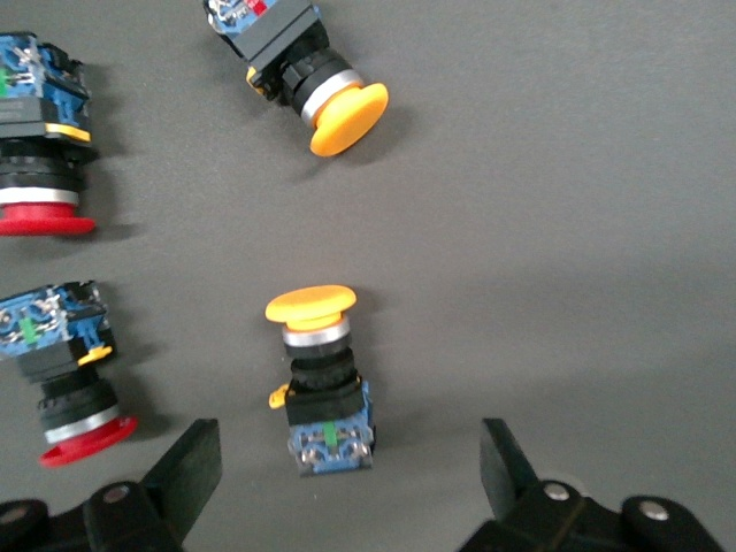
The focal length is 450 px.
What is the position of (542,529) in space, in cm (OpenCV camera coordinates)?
(3.4, 5.1, 8.9)

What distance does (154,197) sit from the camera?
0.205m

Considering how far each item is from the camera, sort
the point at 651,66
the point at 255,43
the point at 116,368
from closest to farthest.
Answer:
the point at 255,43
the point at 651,66
the point at 116,368

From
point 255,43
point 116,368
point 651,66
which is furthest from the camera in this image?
point 116,368

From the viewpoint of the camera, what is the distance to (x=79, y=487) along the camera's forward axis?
224 mm

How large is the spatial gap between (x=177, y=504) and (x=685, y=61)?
256 mm

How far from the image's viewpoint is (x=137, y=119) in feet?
0.656

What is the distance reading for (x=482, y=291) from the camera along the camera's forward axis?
20.8cm

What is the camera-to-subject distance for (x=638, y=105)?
0.641 feet

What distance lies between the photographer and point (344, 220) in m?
0.205

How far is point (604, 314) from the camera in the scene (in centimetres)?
20.9

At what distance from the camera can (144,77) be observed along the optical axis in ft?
0.647

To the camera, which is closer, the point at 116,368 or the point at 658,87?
the point at 658,87

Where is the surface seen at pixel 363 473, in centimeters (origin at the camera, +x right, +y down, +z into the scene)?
(-0.4, 9.8, 22.2)

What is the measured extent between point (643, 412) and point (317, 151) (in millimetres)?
196

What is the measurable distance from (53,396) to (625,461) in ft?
0.872

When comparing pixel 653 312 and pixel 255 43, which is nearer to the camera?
pixel 255 43

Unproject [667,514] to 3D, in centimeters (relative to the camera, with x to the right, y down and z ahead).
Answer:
(6.2, 4.9, 9.2)

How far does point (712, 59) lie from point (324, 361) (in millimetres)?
213

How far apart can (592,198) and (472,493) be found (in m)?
0.154

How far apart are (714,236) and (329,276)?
17.8cm

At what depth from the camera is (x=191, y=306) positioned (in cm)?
21.1

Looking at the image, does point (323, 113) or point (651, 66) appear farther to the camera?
point (651, 66)
